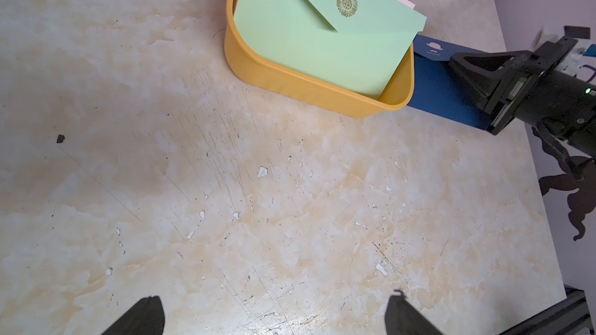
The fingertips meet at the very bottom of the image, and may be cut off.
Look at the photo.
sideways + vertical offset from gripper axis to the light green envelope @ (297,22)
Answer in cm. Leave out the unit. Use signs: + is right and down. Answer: 3.2, -9.3
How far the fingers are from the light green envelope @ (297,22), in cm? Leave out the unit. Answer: 27.5
